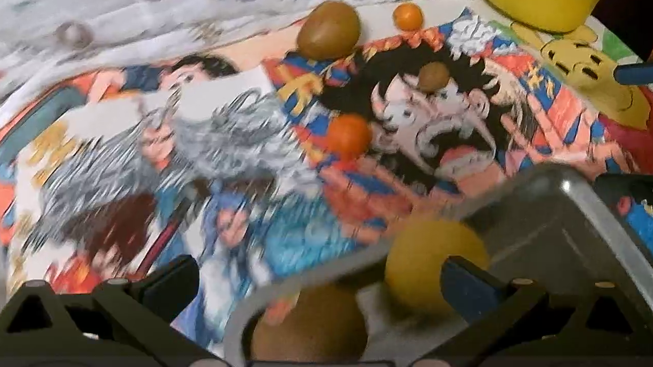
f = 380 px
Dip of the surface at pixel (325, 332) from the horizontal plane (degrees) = 18°
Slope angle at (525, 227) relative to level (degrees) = 2°
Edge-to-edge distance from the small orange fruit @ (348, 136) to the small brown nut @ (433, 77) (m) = 0.083 m
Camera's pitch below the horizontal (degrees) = 56°
